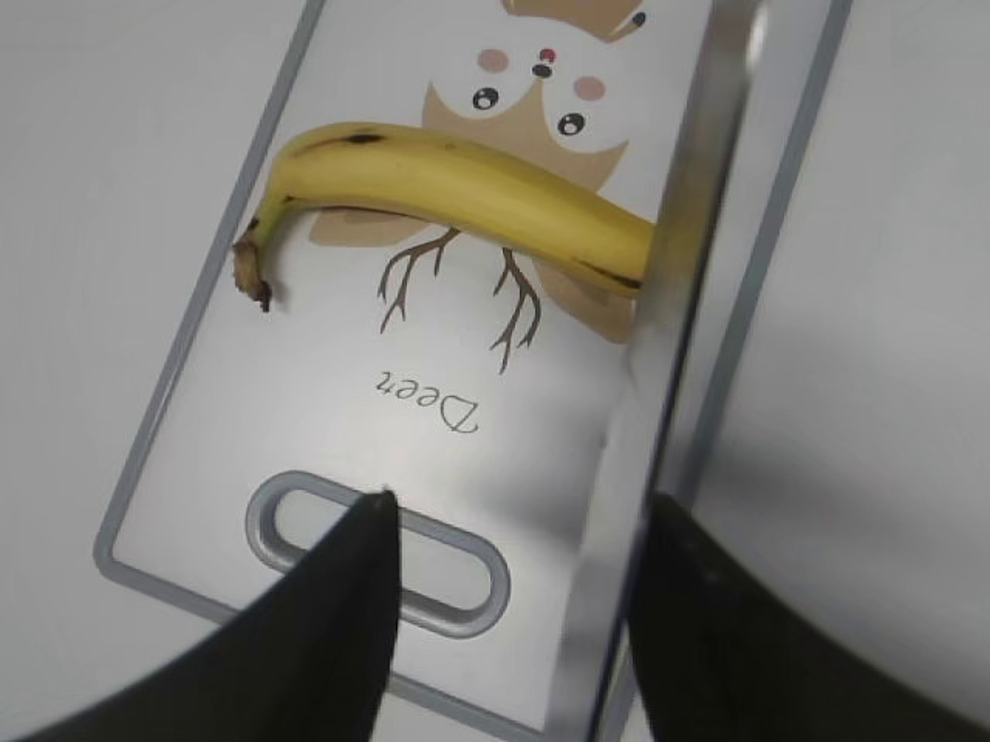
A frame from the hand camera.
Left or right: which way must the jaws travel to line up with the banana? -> left
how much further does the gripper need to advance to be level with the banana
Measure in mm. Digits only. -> 194
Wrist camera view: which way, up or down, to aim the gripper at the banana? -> up
